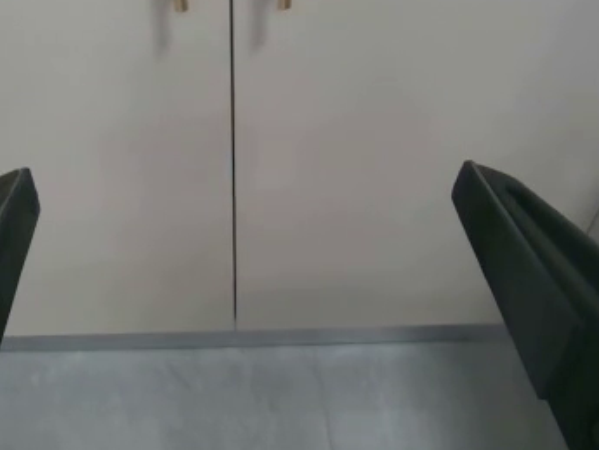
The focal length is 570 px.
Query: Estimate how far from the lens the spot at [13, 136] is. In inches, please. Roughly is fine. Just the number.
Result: 18
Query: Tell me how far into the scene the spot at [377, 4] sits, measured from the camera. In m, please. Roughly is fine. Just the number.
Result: 0.44
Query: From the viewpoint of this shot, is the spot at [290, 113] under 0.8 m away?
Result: Yep
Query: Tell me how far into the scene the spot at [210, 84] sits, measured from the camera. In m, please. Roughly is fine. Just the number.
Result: 0.46
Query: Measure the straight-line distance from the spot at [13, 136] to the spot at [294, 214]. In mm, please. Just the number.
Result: 276
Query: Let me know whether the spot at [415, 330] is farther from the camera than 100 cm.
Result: Nope
